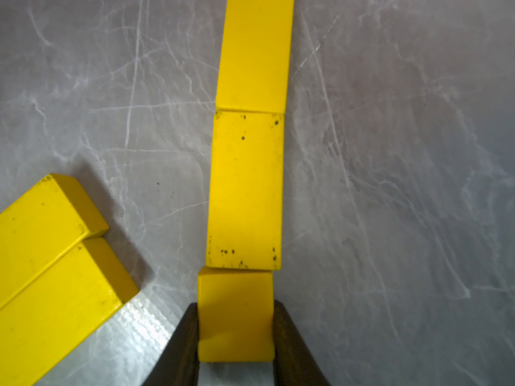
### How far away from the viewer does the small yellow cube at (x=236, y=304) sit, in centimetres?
approx. 8.7 cm

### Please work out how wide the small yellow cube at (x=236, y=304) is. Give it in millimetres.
approx. 30 mm

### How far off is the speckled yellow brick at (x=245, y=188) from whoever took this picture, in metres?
approx. 0.091 m

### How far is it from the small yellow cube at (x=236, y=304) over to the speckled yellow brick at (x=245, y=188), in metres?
approx. 0.043 m

